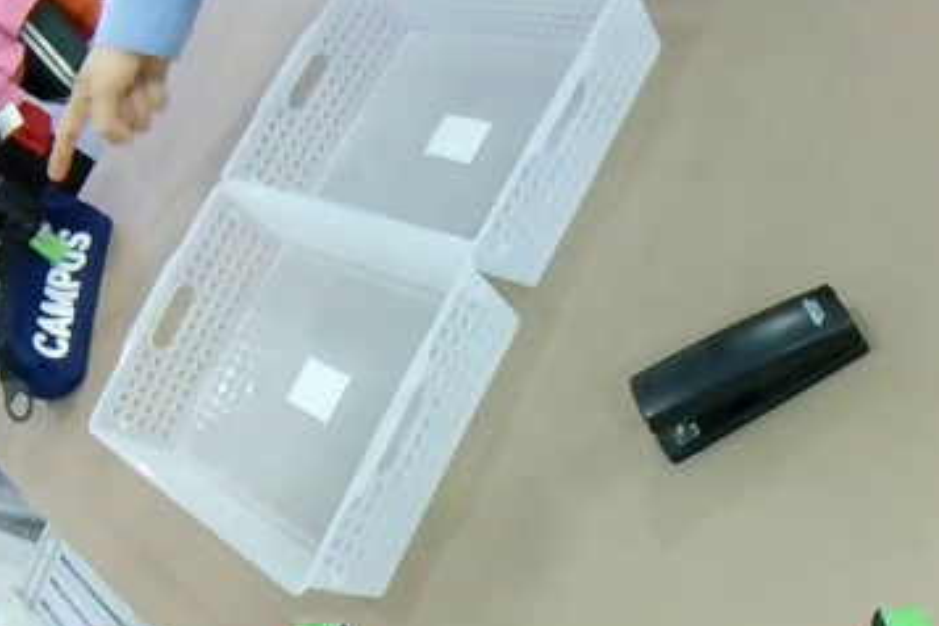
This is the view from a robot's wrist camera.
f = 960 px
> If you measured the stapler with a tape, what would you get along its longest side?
112 mm
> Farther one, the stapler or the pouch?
The pouch
